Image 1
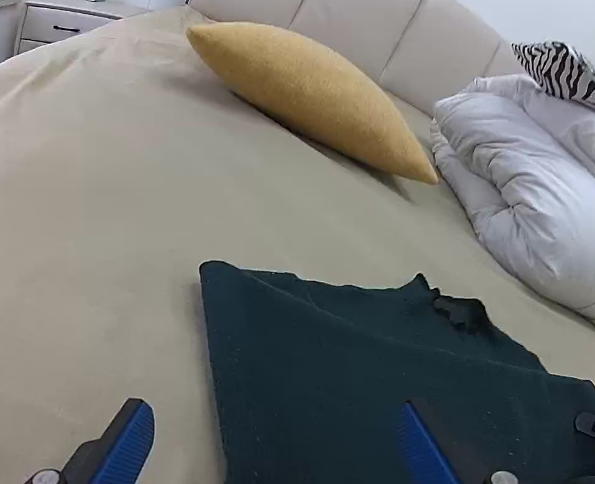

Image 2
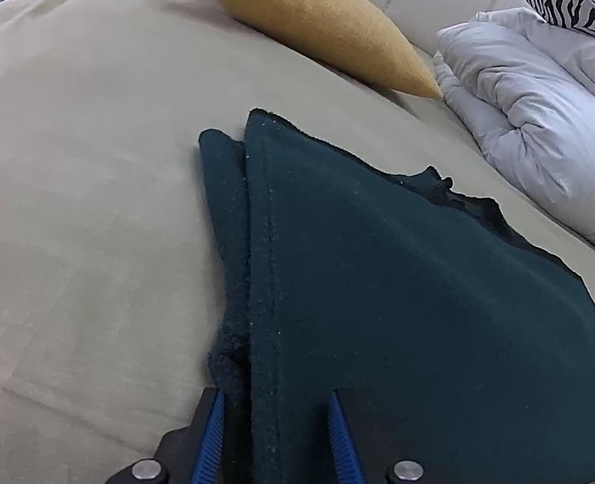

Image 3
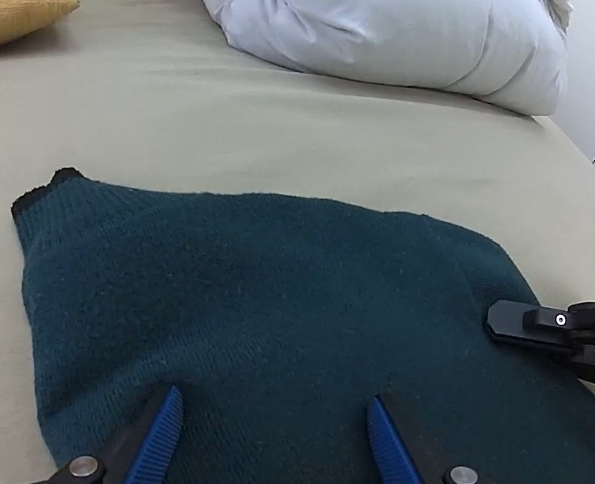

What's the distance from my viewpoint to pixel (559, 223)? 354 mm.
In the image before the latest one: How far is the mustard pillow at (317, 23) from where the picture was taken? 497 mm.
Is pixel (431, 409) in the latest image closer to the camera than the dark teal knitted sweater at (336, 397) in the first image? Yes.
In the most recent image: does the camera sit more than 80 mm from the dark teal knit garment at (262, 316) Yes.
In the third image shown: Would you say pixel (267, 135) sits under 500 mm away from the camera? Yes.
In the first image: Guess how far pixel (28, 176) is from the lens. 230 mm.
